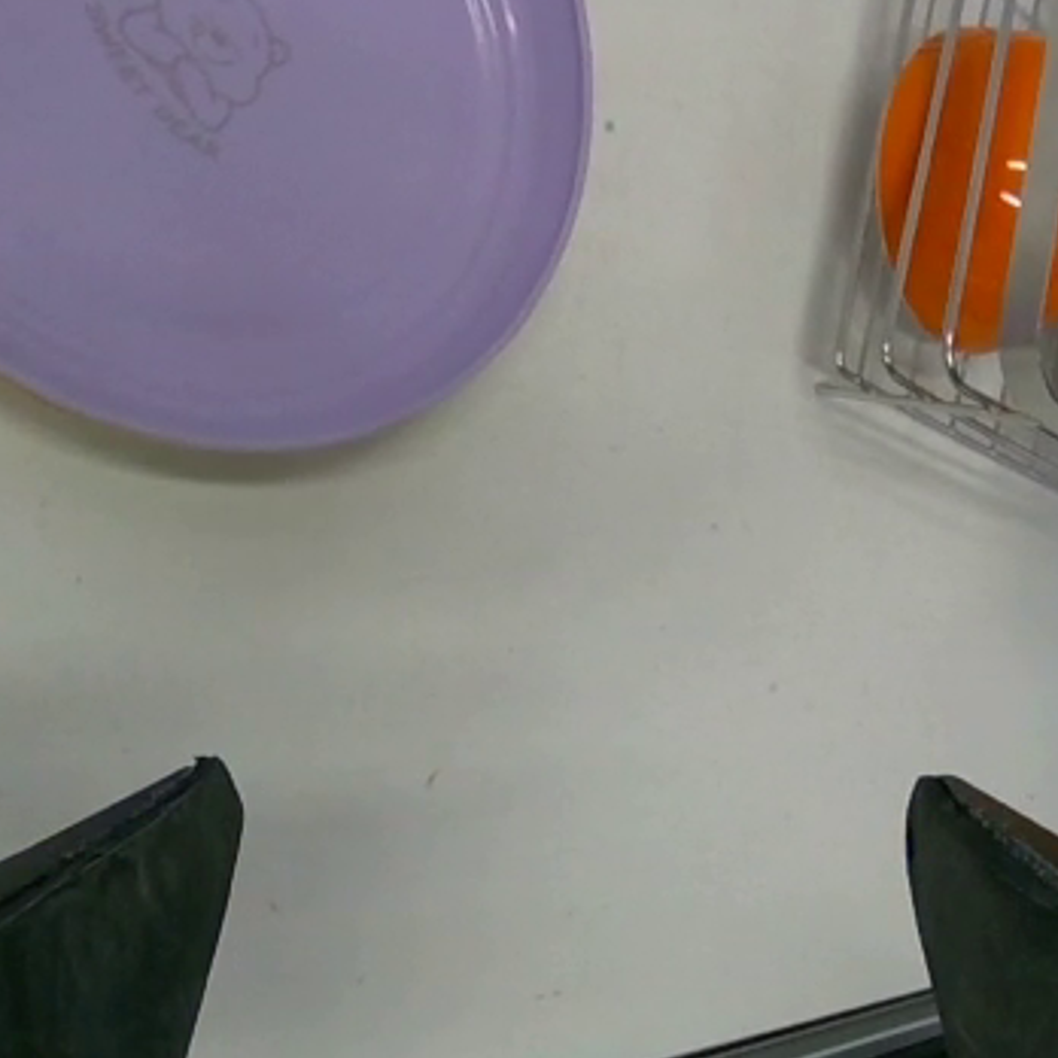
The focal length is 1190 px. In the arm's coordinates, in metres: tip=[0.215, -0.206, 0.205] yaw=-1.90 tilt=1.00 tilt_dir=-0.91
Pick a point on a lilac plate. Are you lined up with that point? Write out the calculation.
Lilac plate: at (226, 174)
Going straight down, the gripper lands at: (92, 660)
Gap right in the image: about 0.033 m
Gap up in the image: about 0.123 m
Image right, in the arm's axes = (cos(yaw), sin(yaw)) = (cos(-1.90), sin(-1.90)) = (-0.323, -0.946)
Image up, in the arm's axes = (-sin(yaw), cos(yaw)) = (0.946, -0.323)
Move = gap right * image right + gap up * image up = 0.033 * (-0.323, -0.946) + 0.123 * (0.946, -0.323) = (0.106, -0.071) m
New position = tip + move = (0.215, -0.206) + (0.106, -0.071) = (0.321, -0.277) m
Distance to move = sqrt(0.106^2 + (-0.071)^2) = 0.128 m
Lined up (within 0.02 m)? 0.128 >= 0.02, so no
